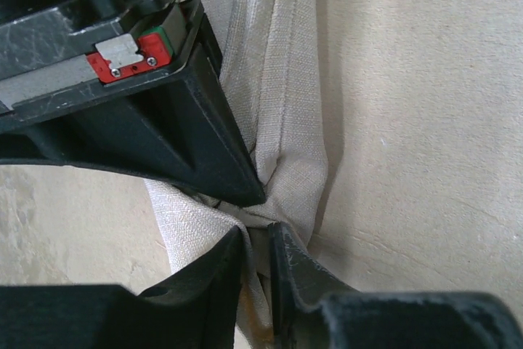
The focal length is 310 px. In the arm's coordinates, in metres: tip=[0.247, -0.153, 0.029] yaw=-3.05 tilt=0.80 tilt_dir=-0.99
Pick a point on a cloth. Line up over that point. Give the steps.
Cloth: at (264, 29)
Going straight down, the gripper lands at: (260, 230)
Gap right in the image ≈ 0.006 m
Gap up in the image ≈ 0.087 m
Image right, in the arm's axes = (cos(yaw), sin(yaw)) = (cos(-3.05), sin(-3.05)) = (-0.996, -0.091)
Image up, in the arm's axes = (-sin(yaw), cos(yaw)) = (0.091, -0.996)
Move = gap right × image right + gap up × image up = 0.006 × (-0.996, -0.091) + 0.087 × (0.091, -0.996) = (0.002, -0.087) m
Target = tip + move = (0.247, -0.153) + (0.002, -0.087) = (0.249, -0.240) m
Length of the move = √(0.002² + (-0.087)²) = 0.087 m
Lined up to begin with (within 0.02 m)? 0.087 ≥ 0.02, so no
